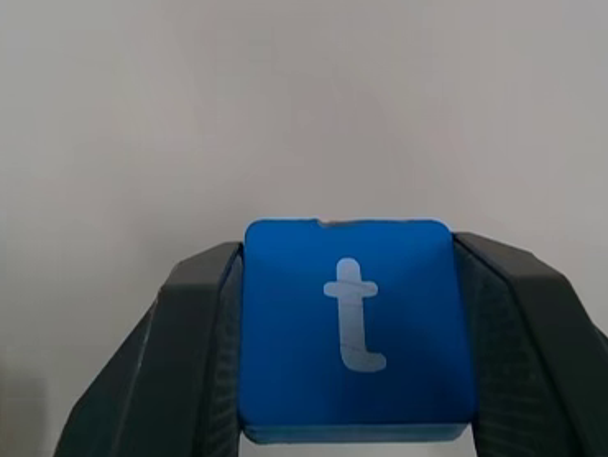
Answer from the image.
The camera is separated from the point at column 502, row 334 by 3.0 inches.
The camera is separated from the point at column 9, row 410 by 4.7 inches.
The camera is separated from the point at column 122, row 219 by 5.7 inches.
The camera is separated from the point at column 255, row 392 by 3.4 inches.
